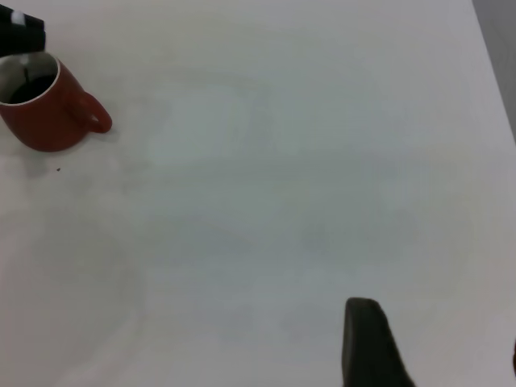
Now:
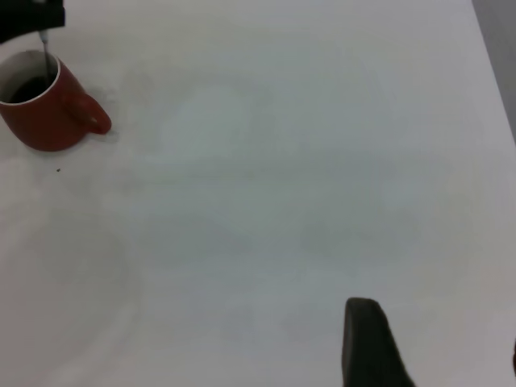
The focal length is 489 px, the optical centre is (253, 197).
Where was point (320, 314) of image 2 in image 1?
[320, 314]
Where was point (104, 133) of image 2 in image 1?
[105, 132]
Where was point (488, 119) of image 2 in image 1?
[489, 118]
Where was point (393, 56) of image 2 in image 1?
[393, 55]
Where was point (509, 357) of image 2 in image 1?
[510, 357]
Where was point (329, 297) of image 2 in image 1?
[329, 296]
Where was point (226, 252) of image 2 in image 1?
[226, 252]
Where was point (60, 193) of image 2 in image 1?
[61, 193]
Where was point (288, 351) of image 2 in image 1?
[288, 351]
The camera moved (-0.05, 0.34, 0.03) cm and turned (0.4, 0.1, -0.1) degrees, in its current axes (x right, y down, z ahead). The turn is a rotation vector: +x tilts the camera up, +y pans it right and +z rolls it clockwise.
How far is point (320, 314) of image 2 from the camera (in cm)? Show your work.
Match in image 1: (320, 314)
Lens distortion: small
Without the rotation = (320, 314) rotated by (-0.4, -0.1, 0.1) degrees = (319, 318)
Parallax in y = 318 − 314 = 4 px, too small to triangulate
Depth by eye ≈ 47.3 cm
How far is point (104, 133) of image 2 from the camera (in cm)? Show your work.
Match in image 1: (105, 132)
Lens distortion: small
Without the rotation = (105, 132) rotated by (-0.4, -0.1, 0.1) degrees = (104, 135)
Parallax in y = 135 − 133 = 2 px, too small to triangulate
Depth by eye ≈ 58.7 cm
